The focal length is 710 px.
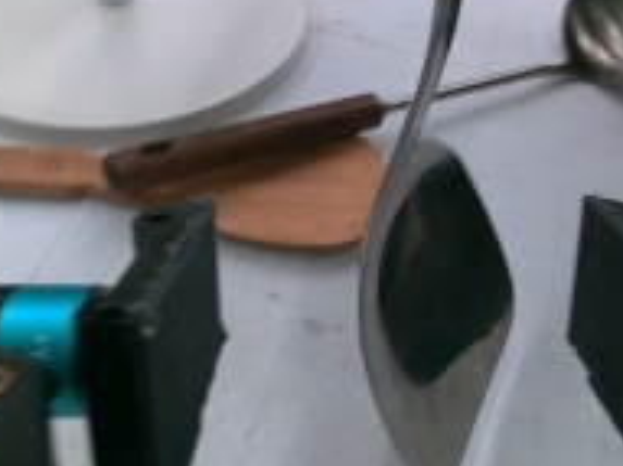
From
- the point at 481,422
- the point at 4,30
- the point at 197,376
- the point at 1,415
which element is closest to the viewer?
the point at 1,415

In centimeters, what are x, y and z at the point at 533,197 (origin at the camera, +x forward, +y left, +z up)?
(32.1, -10.2, 1.7)

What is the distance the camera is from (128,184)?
0.283m

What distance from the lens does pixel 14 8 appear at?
14.41 inches

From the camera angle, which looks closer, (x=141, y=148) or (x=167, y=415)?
(x=167, y=415)

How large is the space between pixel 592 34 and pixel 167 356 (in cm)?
35.5

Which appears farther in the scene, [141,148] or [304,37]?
[304,37]

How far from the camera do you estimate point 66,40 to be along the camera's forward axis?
1.152 feet

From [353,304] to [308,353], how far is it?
28mm

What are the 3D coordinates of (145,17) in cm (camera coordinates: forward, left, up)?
(36.8, 8.7, 11.3)

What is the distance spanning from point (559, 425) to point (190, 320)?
197mm

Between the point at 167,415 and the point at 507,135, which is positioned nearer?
the point at 167,415

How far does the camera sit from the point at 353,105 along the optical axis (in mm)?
316

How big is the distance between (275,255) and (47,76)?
14.5 centimetres

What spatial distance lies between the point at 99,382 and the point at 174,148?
0.219 m

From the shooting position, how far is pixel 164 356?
8.2 cm

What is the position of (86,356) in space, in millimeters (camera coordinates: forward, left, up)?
(78, 25, -13)

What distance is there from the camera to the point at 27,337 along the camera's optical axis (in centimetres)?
8.4

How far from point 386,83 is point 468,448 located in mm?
196

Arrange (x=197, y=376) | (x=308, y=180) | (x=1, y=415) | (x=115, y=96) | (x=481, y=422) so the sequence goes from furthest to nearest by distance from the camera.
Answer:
(x=115, y=96) > (x=308, y=180) > (x=481, y=422) > (x=197, y=376) > (x=1, y=415)

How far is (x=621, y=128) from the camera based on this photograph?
1.167 ft

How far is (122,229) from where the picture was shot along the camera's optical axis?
11.57 inches

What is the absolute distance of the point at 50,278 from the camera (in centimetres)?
27.7
